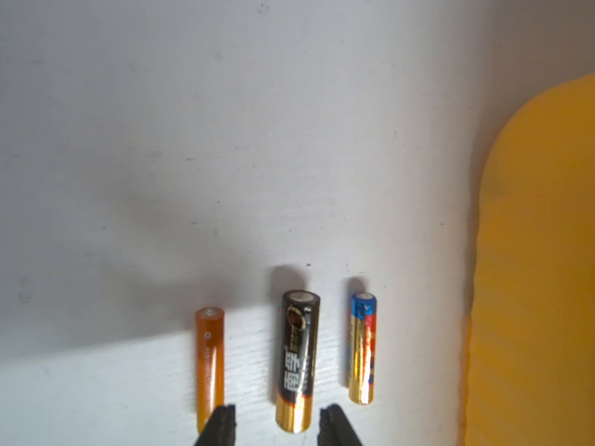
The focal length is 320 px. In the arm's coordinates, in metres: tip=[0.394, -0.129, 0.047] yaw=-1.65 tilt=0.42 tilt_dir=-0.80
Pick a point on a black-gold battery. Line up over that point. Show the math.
Black-gold battery: pixel (298, 302)
Spot straight below the gripper: (257, 359)
Error right in the image ≈ 0.012 m
Error up in the image ≈ 0.024 m
Image right, in the arm's axes = (cos(yaw), sin(yaw)) = (cos(-1.65), sin(-1.65)) = (-0.079, -0.997)
Image up, in the arm's axes = (-sin(yaw), cos(yaw)) = (0.997, -0.079)
Move = error right * image right + error up * image up = 0.012 * (-0.079, -0.997) + 0.024 * (0.997, -0.079) = (0.023, -0.014) m
Target = tip + move = (0.394, -0.129) + (0.023, -0.014) = (0.417, -0.143) m
Length of the move = sqrt(0.023^2 + (-0.014)^2) = 0.027 m
Already lined up (within 0.02 m)? 0.027 >= 0.02, so no
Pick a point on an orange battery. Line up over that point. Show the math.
Orange battery: pixel (208, 317)
Spot straight below the gripper: (257, 359)
Error right in the image ≈ -0.019 m
Error up in the image ≈ 0.021 m
Image right, in the arm's axes = (cos(yaw), sin(yaw)) = (cos(-1.65), sin(-1.65)) = (-0.079, -0.997)
Image up, in the arm's axes = (-sin(yaw), cos(yaw)) = (0.997, -0.079)
Move = error right * image right + error up * image up = -0.019 * (-0.079, -0.997) + 0.021 * (0.997, -0.079) = (0.022, 0.017) m
Target = tip + move = (0.394, -0.129) + (0.022, 0.017) = (0.416, -0.112) m
Length of the move = sqrt(0.022^2 + 0.017^2) = 0.028 m
Already lined up (within 0.02 m)? 0.028 >= 0.02, so no
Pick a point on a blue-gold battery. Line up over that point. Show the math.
Blue-gold battery: pixel (362, 299)
Spot straight below the gripper: (257, 359)
Error right in the image ≈ 0.040 m
Error up in the image ≈ 0.021 m
Image right, in the arm's axes = (cos(yaw), sin(yaw)) = (cos(-1.65), sin(-1.65)) = (-0.079, -0.997)
Image up, in the arm's axes = (-sin(yaw), cos(yaw)) = (0.997, -0.079)
Move = error right * image right + error up * image up = 0.040 * (-0.079, -0.997) + 0.021 * (0.997, -0.079) = (0.018, -0.042) m
Target = tip + move = (0.394, -0.129) + (0.018, -0.042) = (0.412, -0.171) m
Length of the move = sqrt(0.018^2 + (-0.042)^2) = 0.046 m
Already lined up (within 0.02 m)? 0.046 >= 0.02, so no
